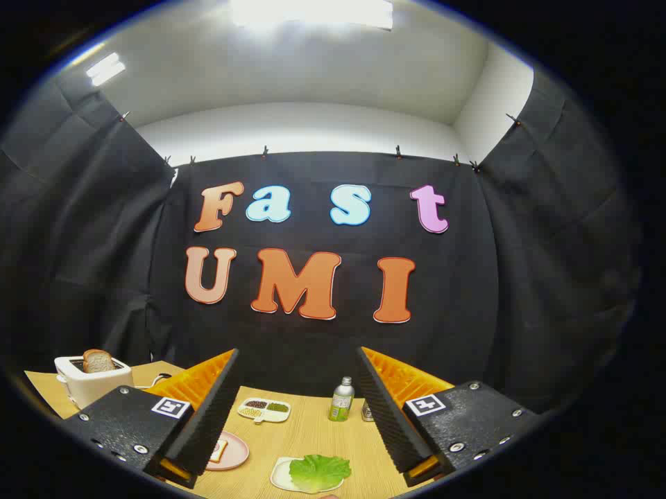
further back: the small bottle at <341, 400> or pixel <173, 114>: pixel <173, 114>
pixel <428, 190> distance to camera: 115 centimeters
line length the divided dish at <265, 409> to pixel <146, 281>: 106 centimeters
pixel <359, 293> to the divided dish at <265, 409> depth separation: 42 centimeters
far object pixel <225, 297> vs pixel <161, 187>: pixel <161, 187>
